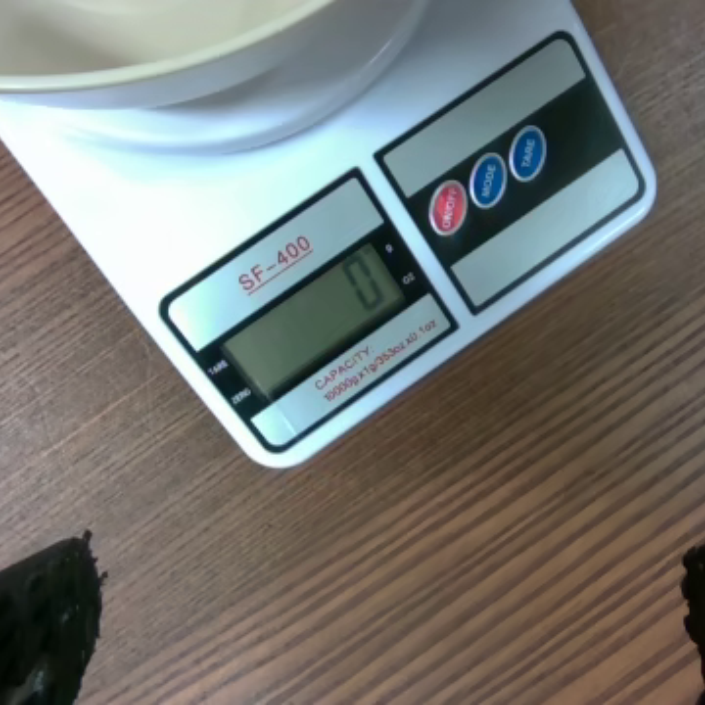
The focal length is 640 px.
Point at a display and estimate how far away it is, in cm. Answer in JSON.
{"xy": [353, 294], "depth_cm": 18.4}
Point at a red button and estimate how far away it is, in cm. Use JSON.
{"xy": [449, 206], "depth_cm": 18.5}
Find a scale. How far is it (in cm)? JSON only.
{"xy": [322, 216], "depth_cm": 17.7}
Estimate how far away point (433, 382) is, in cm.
21.0
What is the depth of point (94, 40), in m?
0.146
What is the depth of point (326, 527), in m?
0.210
